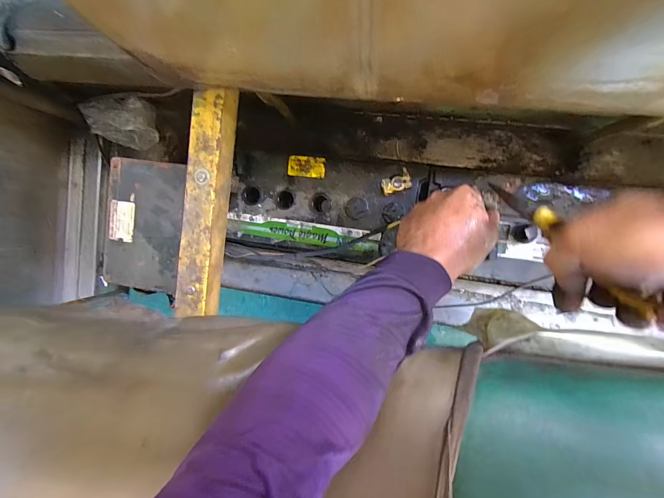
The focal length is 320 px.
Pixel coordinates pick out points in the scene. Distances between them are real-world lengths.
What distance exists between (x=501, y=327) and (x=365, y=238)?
0.25 metres

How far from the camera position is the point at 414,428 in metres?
0.26

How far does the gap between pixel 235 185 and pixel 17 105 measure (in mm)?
384

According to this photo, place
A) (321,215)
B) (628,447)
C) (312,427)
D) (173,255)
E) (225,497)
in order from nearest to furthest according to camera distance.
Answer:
(225,497) < (312,427) < (628,447) < (173,255) < (321,215)

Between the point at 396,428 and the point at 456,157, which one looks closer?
the point at 396,428

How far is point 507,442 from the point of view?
0.788 ft

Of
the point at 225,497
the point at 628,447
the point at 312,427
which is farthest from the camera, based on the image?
the point at 628,447

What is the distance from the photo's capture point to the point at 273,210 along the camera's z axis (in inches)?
21.67

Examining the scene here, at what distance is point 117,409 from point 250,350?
117mm

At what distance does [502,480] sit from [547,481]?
0.03m

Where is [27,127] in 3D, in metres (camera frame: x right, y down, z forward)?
(-0.535, -0.214, 0.555)

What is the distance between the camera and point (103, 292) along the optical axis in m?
0.67

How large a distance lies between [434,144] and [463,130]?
0.05 metres

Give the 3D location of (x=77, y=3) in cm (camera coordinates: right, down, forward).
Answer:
(-20.8, -20.1, 25.8)

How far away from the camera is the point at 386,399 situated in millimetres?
269

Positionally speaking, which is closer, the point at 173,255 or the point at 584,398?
the point at 584,398

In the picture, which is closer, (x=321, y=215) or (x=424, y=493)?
(x=424, y=493)

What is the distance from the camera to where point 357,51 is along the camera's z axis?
0.24m

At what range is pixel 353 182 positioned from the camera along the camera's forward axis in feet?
1.71

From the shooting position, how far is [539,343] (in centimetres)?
29.7

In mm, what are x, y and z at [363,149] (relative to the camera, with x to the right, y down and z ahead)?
(57, -181, 577)

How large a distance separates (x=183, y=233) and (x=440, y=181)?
381 mm

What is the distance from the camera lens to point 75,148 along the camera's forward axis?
2.127 feet
